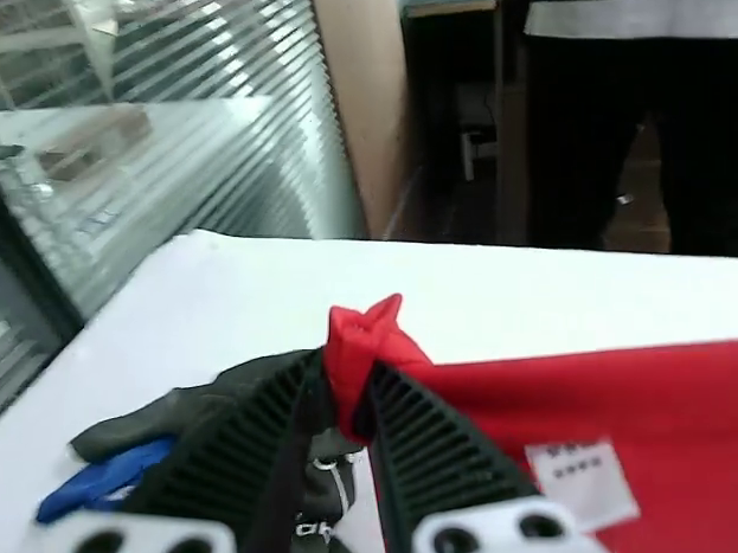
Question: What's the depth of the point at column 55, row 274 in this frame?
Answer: 24.8 inches.

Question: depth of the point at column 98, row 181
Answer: 27.6 inches.

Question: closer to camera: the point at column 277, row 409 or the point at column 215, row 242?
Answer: The point at column 277, row 409.

